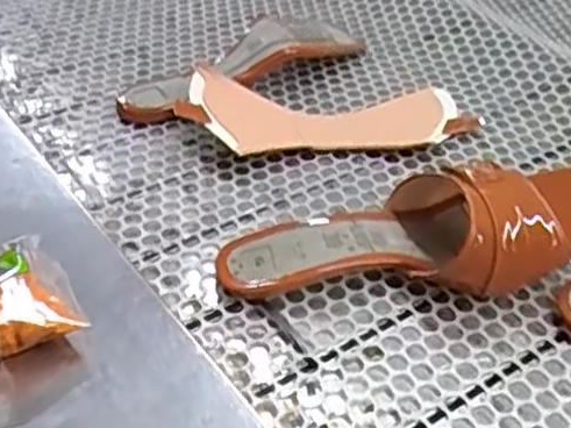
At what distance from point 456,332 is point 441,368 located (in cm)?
3.2

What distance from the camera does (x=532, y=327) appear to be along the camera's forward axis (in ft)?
1.553

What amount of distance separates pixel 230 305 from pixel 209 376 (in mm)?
80

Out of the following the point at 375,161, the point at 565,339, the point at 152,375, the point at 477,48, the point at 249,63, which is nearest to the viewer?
the point at 152,375

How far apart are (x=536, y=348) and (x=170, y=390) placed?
215 mm

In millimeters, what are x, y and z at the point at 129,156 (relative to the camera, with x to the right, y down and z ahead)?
(-119, -44, 602)

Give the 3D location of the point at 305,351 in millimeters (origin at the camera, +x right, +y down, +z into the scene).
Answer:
(11, 79, 452)

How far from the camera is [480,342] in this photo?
465mm

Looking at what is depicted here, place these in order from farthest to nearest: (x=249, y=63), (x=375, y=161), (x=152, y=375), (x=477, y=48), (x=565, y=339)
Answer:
(x=477, y=48) > (x=249, y=63) > (x=375, y=161) > (x=565, y=339) > (x=152, y=375)

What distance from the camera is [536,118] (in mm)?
650

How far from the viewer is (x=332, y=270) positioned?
0.486 metres

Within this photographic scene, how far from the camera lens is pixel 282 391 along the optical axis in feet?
1.416

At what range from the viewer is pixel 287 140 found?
606mm

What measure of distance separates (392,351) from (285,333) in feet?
0.207

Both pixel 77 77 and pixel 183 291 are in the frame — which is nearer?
pixel 183 291

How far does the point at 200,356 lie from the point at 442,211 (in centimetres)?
20.4

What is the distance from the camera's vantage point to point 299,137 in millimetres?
611

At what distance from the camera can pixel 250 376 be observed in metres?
0.438

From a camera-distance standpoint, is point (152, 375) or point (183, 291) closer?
point (152, 375)

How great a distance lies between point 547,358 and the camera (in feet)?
1.497

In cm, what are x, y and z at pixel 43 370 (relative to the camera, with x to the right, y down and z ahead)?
(-12.7, 8.2, 41.5)

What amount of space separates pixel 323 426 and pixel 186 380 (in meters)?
0.076

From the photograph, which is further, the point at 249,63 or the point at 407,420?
the point at 249,63
